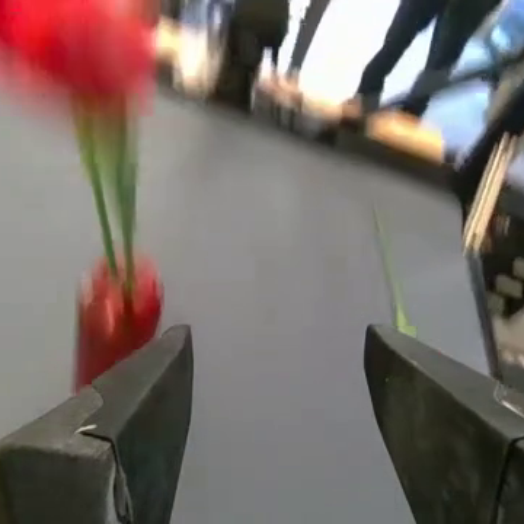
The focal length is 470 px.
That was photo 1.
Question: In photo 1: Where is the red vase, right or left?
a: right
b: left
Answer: b

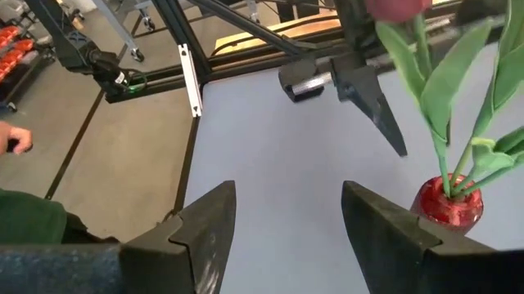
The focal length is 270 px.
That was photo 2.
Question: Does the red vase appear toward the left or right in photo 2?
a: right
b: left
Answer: a

